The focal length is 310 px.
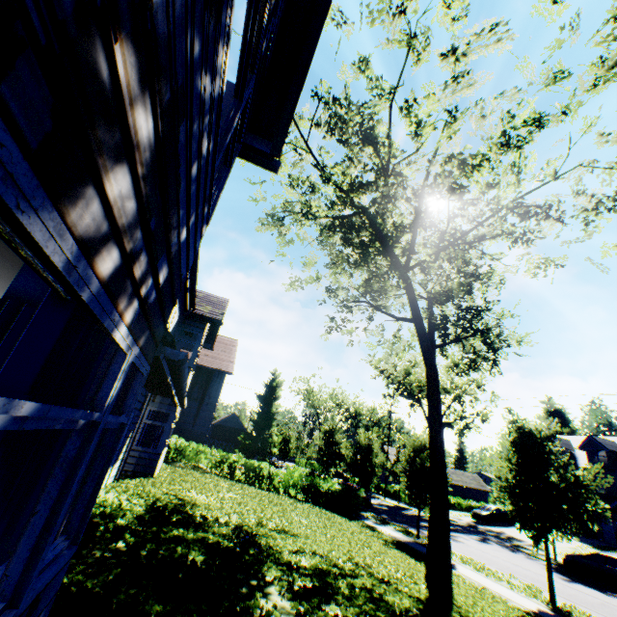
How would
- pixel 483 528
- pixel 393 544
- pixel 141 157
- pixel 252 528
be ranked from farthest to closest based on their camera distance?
pixel 483 528 > pixel 393 544 > pixel 252 528 > pixel 141 157

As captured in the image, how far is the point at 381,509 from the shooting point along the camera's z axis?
97.1ft

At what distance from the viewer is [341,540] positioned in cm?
1202

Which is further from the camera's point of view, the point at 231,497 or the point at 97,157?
the point at 231,497

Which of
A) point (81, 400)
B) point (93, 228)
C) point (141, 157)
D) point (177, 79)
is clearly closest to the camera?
point (93, 228)

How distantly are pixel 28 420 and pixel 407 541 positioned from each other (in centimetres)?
2198

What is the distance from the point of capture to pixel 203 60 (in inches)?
69.1

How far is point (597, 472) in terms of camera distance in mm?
34375

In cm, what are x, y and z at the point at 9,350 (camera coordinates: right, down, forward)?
(-254, 36, 262)

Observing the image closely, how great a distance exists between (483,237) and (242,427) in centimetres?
4864

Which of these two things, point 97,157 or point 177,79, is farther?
point 177,79

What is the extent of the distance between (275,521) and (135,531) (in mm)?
6521

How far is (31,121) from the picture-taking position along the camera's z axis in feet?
2.34

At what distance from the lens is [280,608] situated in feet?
16.0

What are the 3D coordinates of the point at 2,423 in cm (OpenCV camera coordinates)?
(-106, 40, 107)

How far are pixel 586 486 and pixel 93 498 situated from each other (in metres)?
17.0

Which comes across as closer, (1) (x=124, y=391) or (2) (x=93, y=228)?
(2) (x=93, y=228)

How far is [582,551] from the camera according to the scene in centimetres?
2598

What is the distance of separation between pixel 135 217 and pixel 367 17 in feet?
41.6

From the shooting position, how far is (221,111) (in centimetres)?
257

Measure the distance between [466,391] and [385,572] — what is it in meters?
43.5

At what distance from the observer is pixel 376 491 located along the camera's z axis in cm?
4534

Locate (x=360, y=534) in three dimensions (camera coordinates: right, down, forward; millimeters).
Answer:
(2552, 11187, 15266)
